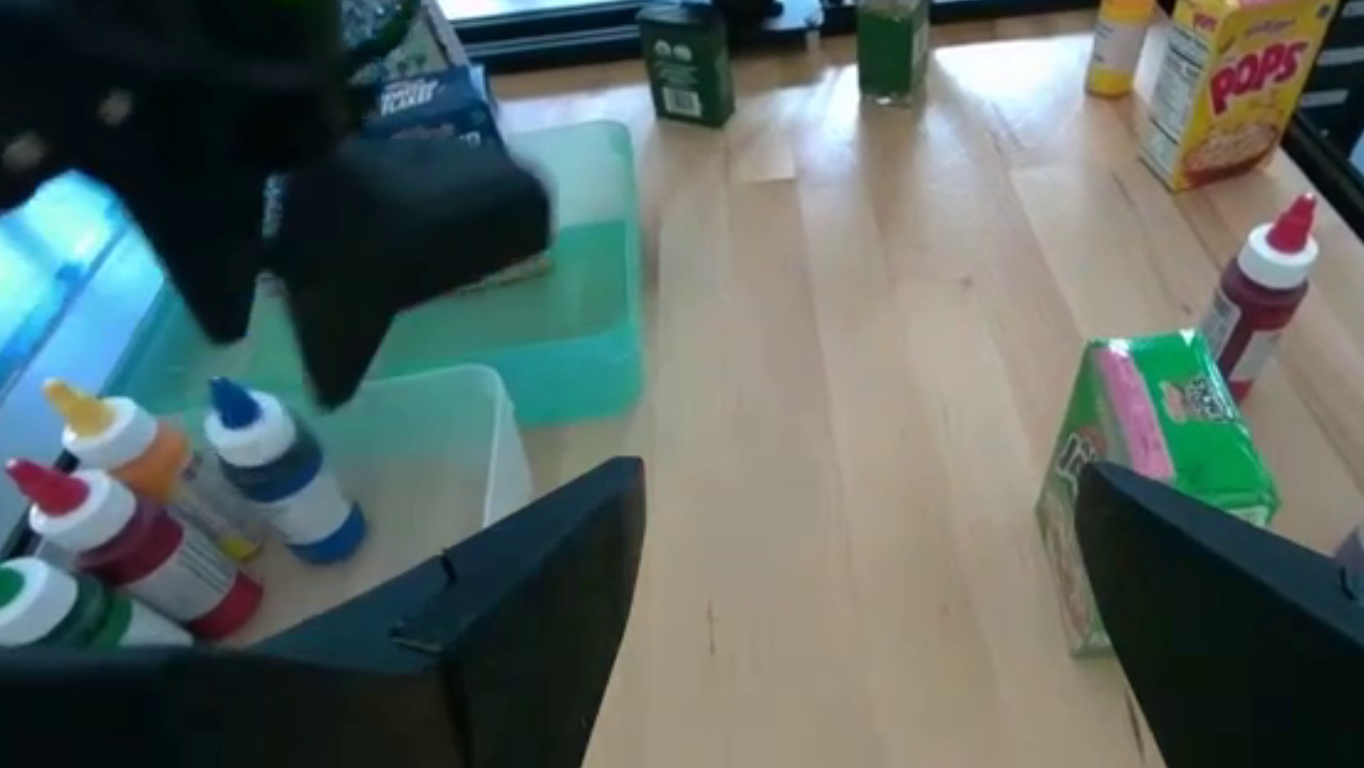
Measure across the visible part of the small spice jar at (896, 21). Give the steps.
Real size ≈ 4.9 cm
Endpoints: (857, 21), (927, 21)
Size in the image = 927 - 857 = 70 px
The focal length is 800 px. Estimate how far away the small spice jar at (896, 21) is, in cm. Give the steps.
Depth = focal length × real size / size in the image = 800 × 4.9 / 70 = 56.0 cm
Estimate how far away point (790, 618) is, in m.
0.348
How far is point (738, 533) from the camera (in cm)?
37.7
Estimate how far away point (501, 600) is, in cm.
6.7
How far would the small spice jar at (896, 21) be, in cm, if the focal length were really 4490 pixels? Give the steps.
Depth = focal length × real size / size in the image = 4490 × 4.9 / 70 = 314.3 cm
